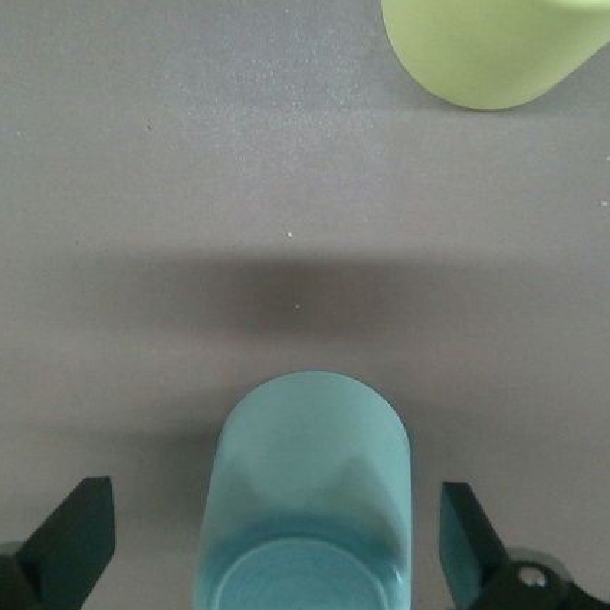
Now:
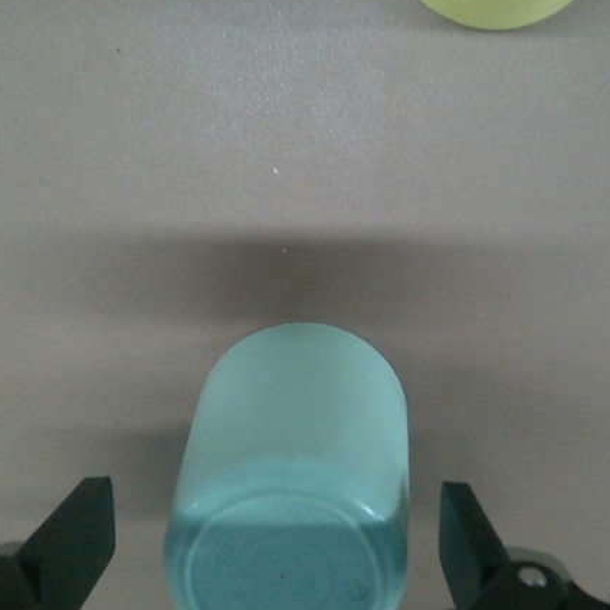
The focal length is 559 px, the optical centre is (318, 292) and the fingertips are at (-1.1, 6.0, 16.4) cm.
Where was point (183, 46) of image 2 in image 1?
[207, 124]
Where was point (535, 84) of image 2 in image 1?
[525, 157]
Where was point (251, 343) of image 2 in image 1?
[266, 391]
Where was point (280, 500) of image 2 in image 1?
[297, 545]
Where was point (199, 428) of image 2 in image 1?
[220, 473]
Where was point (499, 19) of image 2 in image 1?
[491, 101]
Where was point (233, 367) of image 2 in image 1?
[250, 415]
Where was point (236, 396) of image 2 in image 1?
[254, 444]
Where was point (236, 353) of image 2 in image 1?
[252, 400]
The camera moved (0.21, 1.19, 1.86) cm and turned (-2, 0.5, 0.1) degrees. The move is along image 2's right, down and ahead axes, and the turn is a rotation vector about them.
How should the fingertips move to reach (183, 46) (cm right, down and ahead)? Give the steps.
Match in image 1: (207, 124)
Lens distortion: small
Corrected for the turn = (207, 124) rotated by (2, -0.5, -0.1) degrees = (200, 102)
Disparity in y = 102 - 46 = 56 px
Pixels from centre = 102 - 292 = -190 px
Depth = (focal length × move down - pixels from centre × move ahead) / disparity = (559 × 1.19 - (-190) × 1.86) / 56 = (665.21 - (-353.4)) / 56 = 1018.61 / 56 = 18.2 cm
Right of the camera = (x - centre x) × depth / focal length = (183 - 318) × 18.2 / 559 = -4.4 cm
Down from the camera = (y - centre y) × depth / focal length = (46 - 292) × 18.2 / 559 = -8.0 cm
From the fingertips = (right, down, depth) - fingertips = (-4.4, -8.0, 18.2) - (-1.1, 6.0, 16.4) = (-3.3, -14.0, 1.8) cm
Between the fingers? no
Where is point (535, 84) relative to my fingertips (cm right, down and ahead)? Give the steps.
Match in image 1: (525, 157)
Lens distortion: small
Corrected for the turn = (525, 157) rotated by (2, -0.5, -0.1) degrees = (521, 136)
Disparity in y = 136 - 84 = 52 px
Pixels from centre = 136 - 292 = -156 px
Depth = (focal length × move down - pixels from centre × move ahead) / disparity = (559 × 1.19 - (-156) × 1.86) / 52 = (665.21 - (-290.16)) / 52 = 955.37 / 52 = 18.4 cm
Right of the camera = (x - centre x) × depth / focal length = (535 - 318) × 18.4 / 559 = 7.1 cm
Down from the camera = (y - centre y) × depth / focal length = (84 - 292) × 18.4 / 559 = -6.8 cm
From the fingertips = (right, down, depth) - fingertips = (7.1, -6.8, 18.4) - (-1.1, 6.0, 16.4) = (8.2, -12.8, 2.0) cm
Between the fingers? no
